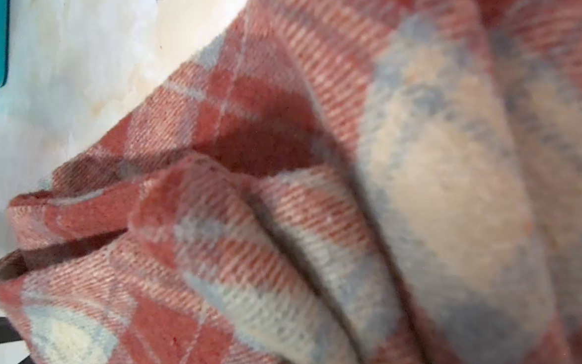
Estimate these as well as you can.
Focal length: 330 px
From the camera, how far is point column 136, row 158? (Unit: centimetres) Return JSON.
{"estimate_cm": 14.6}
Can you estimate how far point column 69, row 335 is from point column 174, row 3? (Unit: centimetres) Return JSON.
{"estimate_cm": 15.2}
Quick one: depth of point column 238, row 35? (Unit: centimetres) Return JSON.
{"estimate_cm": 12.1}
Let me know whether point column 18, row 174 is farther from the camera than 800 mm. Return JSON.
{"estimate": false}
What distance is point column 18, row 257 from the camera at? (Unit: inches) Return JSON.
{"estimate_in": 6.0}
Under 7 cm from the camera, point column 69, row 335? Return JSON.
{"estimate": false}
